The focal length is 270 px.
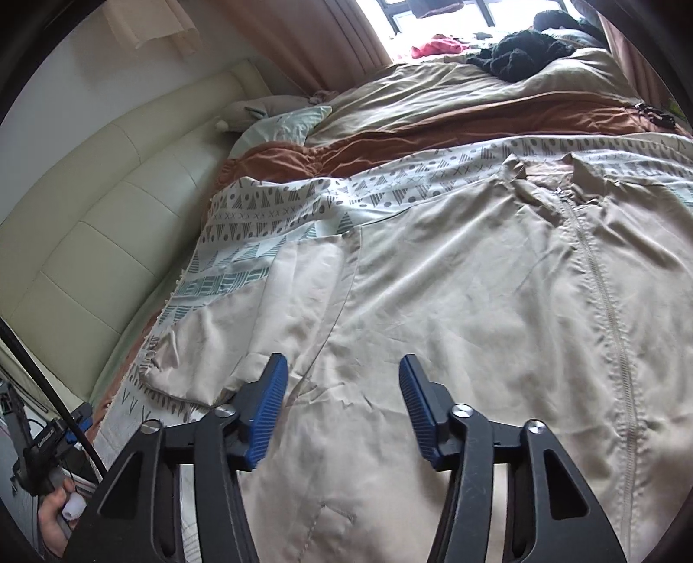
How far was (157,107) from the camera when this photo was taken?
73.5cm

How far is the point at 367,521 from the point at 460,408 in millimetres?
122

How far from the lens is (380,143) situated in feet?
1.877

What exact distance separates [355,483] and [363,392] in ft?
0.246

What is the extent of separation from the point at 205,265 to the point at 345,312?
45.9cm

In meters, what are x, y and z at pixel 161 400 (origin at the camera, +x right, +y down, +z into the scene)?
(-0.264, 0.154, 0.322)

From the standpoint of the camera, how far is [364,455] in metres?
0.171

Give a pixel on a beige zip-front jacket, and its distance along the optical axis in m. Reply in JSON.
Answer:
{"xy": [454, 303], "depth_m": 0.240}

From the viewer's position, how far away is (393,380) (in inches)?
8.36

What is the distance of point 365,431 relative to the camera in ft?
0.604

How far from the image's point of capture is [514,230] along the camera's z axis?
0.260 metres

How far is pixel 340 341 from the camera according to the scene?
0.263 meters

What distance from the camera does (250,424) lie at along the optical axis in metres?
0.072

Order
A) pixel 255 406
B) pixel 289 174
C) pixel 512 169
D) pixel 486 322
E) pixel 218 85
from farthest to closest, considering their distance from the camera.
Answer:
pixel 218 85 → pixel 289 174 → pixel 512 169 → pixel 486 322 → pixel 255 406

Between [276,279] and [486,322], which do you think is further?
[276,279]

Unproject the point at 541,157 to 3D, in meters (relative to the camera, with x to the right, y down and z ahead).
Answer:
(0.329, -0.227, 0.330)

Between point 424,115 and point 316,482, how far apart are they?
0.731 meters

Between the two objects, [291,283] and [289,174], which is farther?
[289,174]
